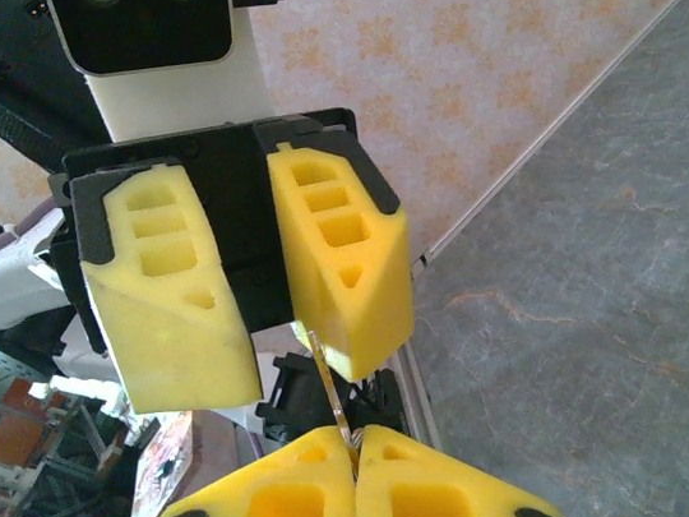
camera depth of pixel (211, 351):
8.9 cm.
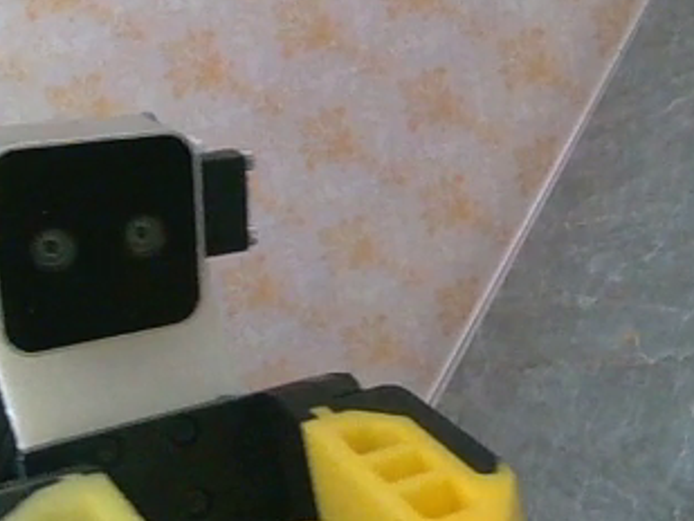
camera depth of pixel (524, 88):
76.6 cm.
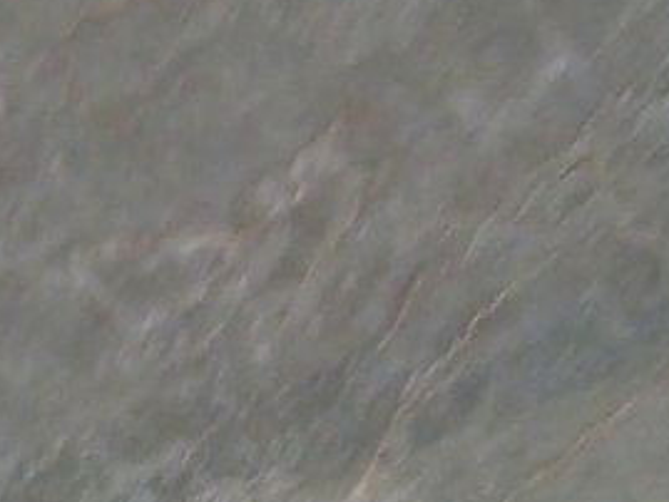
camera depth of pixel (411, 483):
22.7 cm.
